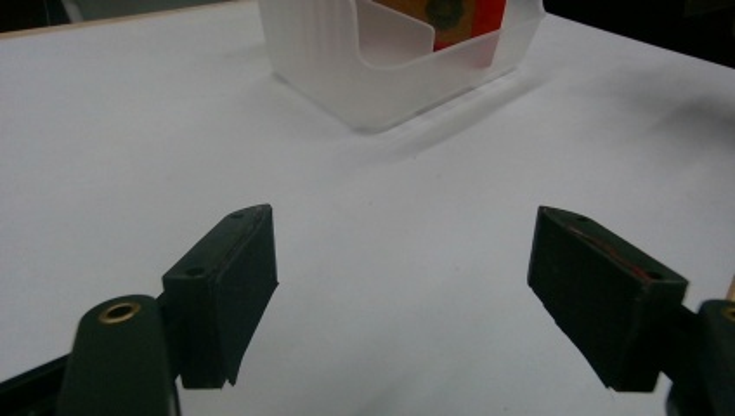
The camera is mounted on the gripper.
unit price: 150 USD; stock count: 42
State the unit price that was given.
The unit price is 150 USD.
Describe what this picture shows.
A robot gripper's two dark jaws are spread apart over a white surface, with a translucent plastic bin holding something red and orange-brown behind them.
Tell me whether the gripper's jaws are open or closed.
The jaws are open.
distance camera the surface at (479, 392)
Use a full sentence.
The distance between the lens and the surface at (479, 392) is 14.7 centimeters.
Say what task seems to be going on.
The gripper may be about to take something from the plastic bin or put something into it, though it isn't holding anything yet.
How far would I have to move to get from the container at (347, 96) to the surface at (266, 106) in a straight line? Use a full sentence.
The straight-line distance between the container at (347, 96) and the surface at (266, 106) is 7.0 centimeters.
Camera distance of the container at (347, 96)? Use a full sentence.
Looking through the camera, the container at (347, 96) is about 25.1 centimeters away.
